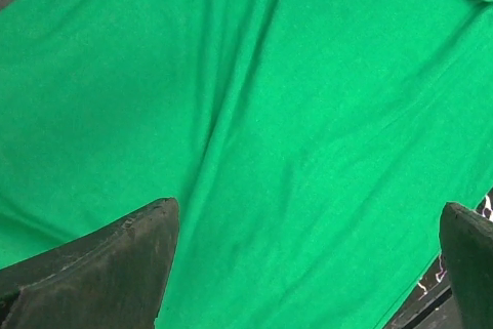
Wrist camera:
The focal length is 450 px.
**In this image, is the fabric at column 298, row 67 less than 0.3 meters from the tips of the fingers?**
Yes.

